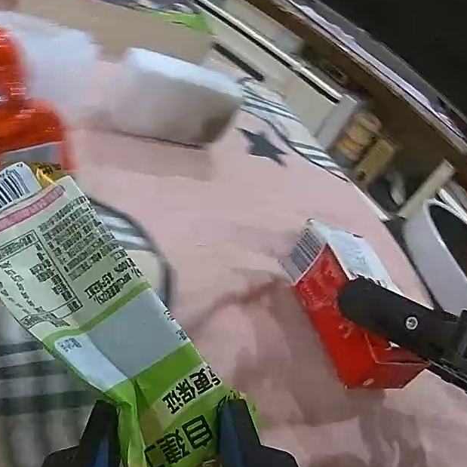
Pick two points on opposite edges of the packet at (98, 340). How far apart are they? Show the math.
True size ≈ 3.0 cm
Endpoints: (66, 364), (158, 297)
Apparent size = sqrt((158 - 66)^2 + (364 - 297)^2) = 114 px
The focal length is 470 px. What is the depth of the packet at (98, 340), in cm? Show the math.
Distance from the camera = focal length * true size / apparent size = 470 * 3.0 / 114 = 12.4 cm
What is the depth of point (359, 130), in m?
1.320
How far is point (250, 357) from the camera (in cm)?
20.8
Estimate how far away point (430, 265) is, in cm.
31.6
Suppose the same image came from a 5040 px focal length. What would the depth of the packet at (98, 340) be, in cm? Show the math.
Distance from the camera = focal length * true size / apparent size = 5040 * 3.0 / 114 = 132.6 cm
